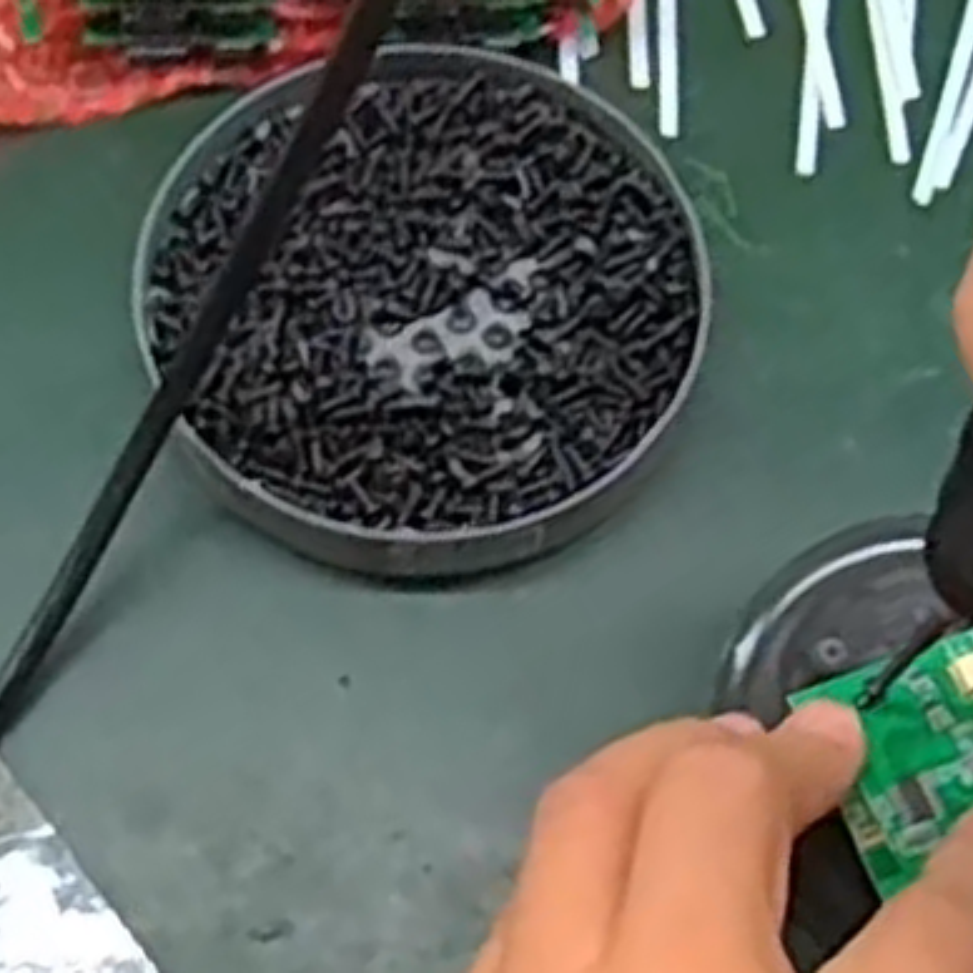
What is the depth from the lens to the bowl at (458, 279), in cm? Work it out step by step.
Edges: (131, 311), (711, 311)
Physical size across the line of sight ≈ 12.0 cm
Size in the image = 711 - 131 = 580 px
Focal length ≈ 1670 px
Depth = focal length · physical size / size in the image = 1670 · 12.0 / 580 = 34.6 cm
